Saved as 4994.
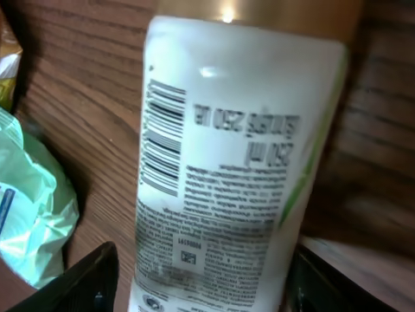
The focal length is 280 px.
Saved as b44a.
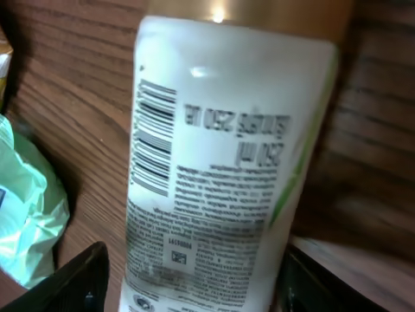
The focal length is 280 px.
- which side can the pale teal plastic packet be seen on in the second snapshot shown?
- Left
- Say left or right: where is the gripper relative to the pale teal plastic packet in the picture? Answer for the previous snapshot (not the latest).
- Right
